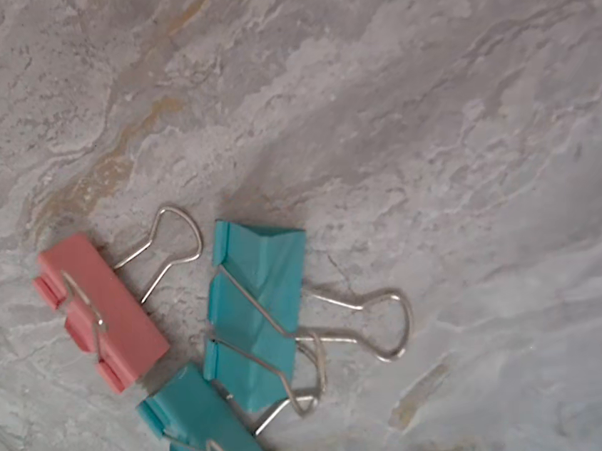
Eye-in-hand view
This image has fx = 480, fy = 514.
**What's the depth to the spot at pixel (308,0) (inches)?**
5.9 in

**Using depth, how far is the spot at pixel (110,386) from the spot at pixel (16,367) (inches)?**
1.9 in

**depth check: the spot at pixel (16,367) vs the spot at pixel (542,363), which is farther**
the spot at pixel (16,367)

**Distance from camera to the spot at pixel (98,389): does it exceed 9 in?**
no

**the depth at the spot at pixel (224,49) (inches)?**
6.0 in

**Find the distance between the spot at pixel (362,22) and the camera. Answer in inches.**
5.8 in

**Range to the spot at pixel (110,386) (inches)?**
6.3 in

